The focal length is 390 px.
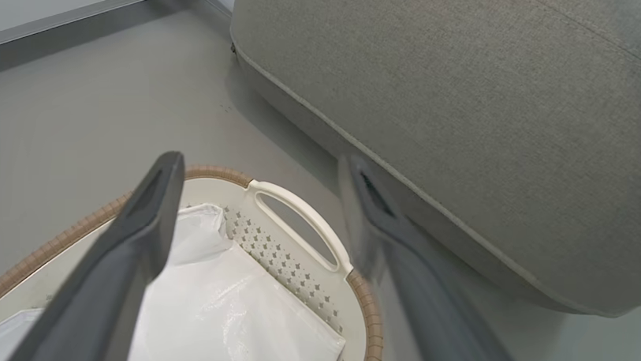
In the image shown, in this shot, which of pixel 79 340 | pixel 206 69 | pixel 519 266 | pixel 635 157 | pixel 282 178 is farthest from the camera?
pixel 206 69

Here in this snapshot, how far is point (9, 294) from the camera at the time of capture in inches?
9.74

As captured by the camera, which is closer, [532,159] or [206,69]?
[532,159]

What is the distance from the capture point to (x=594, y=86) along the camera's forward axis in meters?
0.33

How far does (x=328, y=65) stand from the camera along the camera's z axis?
0.44 m

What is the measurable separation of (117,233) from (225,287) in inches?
13.39

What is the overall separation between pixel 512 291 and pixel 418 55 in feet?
0.98

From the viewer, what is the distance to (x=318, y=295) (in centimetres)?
37.4

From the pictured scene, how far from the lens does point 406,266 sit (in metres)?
0.09

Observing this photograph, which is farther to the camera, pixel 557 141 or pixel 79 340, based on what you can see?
pixel 557 141

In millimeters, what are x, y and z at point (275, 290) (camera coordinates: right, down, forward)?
(-46, 115, 401)

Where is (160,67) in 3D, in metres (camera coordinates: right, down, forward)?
(-0.276, -0.199, 0.628)

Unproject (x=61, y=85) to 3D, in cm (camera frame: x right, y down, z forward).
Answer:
(-40.5, -15.1, 53.8)

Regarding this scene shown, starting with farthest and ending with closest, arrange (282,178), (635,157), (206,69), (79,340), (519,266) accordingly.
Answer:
1. (206,69)
2. (282,178)
3. (519,266)
4. (635,157)
5. (79,340)

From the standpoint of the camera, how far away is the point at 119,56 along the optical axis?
613 millimetres

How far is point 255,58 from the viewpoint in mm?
510

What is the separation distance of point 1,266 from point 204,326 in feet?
0.80

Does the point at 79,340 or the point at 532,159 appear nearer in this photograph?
the point at 79,340

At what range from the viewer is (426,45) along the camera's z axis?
1.233 ft

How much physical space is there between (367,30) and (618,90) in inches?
8.37

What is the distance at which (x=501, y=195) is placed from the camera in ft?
1.33

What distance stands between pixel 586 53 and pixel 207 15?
65.9 cm

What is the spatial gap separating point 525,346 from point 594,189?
0.846 feet
